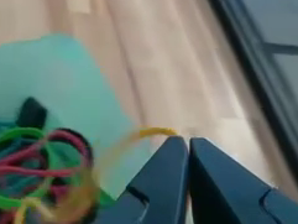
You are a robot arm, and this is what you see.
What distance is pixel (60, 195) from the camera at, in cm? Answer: 25.6 cm
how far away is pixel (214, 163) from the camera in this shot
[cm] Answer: 8.9 cm
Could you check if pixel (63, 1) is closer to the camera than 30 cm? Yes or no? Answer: No
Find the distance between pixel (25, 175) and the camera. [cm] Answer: 24.7 cm
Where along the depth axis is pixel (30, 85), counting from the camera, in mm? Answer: 327 mm
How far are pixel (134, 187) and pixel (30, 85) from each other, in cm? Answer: 26.9 cm
